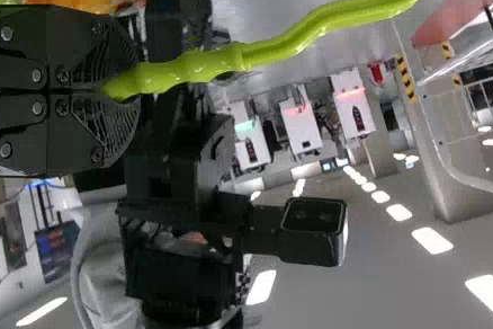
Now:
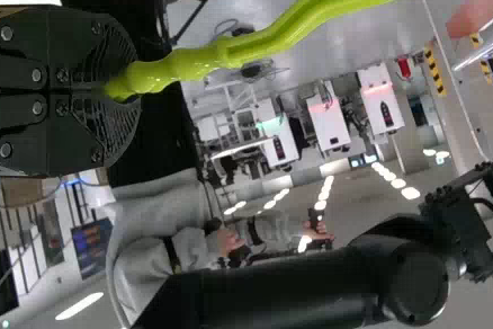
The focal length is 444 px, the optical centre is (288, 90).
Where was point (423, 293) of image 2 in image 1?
moved
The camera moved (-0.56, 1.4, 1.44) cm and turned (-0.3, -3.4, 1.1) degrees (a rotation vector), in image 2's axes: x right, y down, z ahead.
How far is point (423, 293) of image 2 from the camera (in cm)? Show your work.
In image 1: it moved, so can't triangulate
Estimated depth ≈ 39.9 cm
